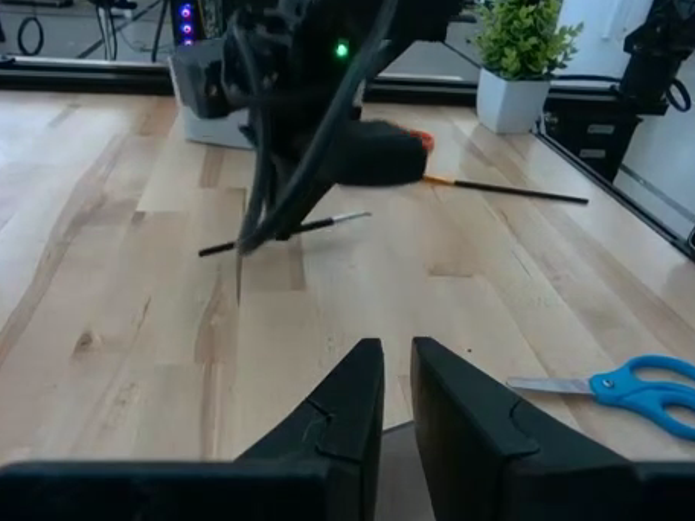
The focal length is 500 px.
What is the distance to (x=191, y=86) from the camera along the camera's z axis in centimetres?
27.5

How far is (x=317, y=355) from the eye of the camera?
274mm

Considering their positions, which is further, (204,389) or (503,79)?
(503,79)

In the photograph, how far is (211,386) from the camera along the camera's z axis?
0.25 metres

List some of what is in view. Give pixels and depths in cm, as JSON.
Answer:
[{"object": "thin black brush", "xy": [323, 224], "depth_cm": 39.5}]

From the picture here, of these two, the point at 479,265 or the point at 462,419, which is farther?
the point at 479,265

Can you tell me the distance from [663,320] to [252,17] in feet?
1.01

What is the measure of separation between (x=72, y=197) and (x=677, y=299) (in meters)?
0.47

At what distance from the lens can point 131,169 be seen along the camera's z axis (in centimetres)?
46.7

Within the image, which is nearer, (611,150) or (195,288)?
(195,288)

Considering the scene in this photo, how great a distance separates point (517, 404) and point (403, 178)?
20.4 centimetres

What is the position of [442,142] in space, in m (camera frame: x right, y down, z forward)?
(0.113, -0.140, 0.589)

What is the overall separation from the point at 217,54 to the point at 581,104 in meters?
0.66

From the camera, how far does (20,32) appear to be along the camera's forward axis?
3611mm

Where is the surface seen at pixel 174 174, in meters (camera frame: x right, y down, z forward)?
(-0.163, -0.081, 0.467)

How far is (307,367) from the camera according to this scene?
265mm

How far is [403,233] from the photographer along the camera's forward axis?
39.8 centimetres

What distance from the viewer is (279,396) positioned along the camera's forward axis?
9.70 inches
